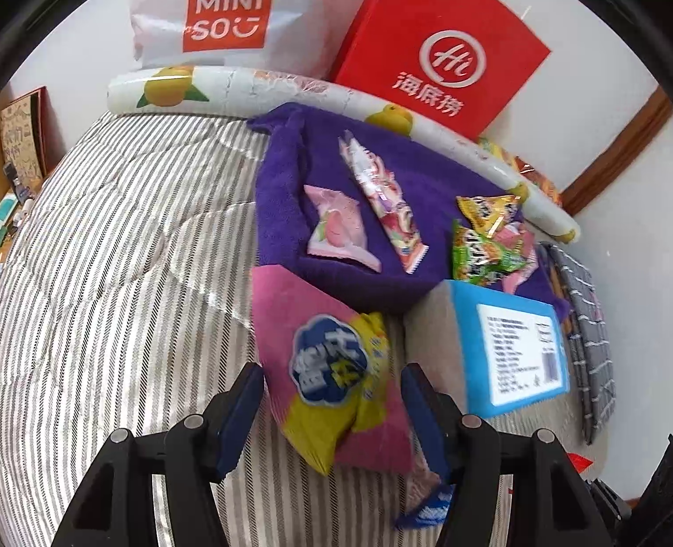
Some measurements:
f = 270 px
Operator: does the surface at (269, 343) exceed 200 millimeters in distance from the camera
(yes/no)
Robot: No.
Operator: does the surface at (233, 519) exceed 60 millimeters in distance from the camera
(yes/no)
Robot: Yes.
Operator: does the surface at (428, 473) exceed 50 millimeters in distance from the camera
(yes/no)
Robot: Yes.
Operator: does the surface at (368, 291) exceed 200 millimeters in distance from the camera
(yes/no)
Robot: No.
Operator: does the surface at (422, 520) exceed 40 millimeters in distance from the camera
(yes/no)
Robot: Yes.
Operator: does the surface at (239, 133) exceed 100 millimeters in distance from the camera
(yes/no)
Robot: Yes.
